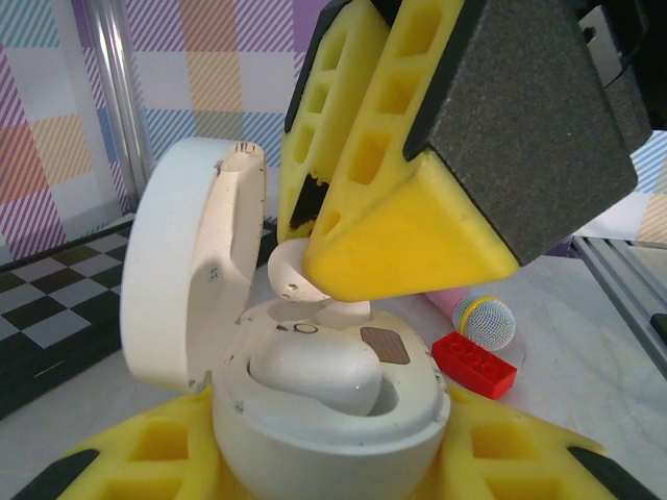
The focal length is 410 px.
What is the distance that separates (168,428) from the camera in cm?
6.5

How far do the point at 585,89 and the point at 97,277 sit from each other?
18.03 inches

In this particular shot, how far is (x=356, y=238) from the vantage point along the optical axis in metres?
0.073

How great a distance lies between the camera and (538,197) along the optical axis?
7.0 cm

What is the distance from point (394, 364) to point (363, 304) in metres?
0.024

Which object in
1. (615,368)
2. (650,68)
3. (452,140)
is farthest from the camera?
(615,368)

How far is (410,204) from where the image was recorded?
0.212 feet

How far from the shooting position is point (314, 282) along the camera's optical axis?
0.085 m

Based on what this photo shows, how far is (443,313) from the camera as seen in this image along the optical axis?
0.439 meters

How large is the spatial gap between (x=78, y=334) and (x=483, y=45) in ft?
1.250

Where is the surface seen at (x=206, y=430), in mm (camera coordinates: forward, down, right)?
(63, 28, -19)

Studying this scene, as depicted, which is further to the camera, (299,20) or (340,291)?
(299,20)

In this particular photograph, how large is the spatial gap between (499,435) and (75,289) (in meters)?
0.435

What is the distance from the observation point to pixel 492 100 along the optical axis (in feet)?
0.197

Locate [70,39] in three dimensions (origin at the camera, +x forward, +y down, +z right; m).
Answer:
(0.587, -0.308, -0.373)

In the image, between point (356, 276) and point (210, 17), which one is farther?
point (210, 17)

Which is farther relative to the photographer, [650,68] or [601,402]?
[601,402]

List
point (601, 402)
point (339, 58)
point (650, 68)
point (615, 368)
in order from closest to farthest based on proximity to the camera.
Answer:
1. point (650, 68)
2. point (339, 58)
3. point (601, 402)
4. point (615, 368)

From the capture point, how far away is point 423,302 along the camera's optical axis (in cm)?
45.9

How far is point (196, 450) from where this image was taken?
0.058 meters

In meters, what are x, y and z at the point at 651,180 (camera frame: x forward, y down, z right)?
(0.571, -0.100, 0.457)

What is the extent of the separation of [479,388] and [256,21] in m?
0.569

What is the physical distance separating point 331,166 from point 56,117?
641mm
